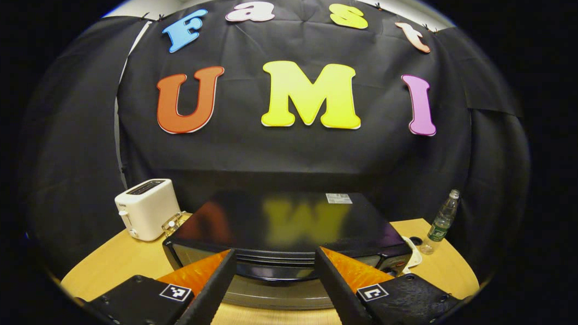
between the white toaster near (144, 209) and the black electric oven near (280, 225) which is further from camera white toaster
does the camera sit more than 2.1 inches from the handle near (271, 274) Yes.
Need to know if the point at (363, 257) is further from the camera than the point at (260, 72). No.
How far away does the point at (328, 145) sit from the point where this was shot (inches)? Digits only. 20.7
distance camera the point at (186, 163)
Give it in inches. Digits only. 20.6
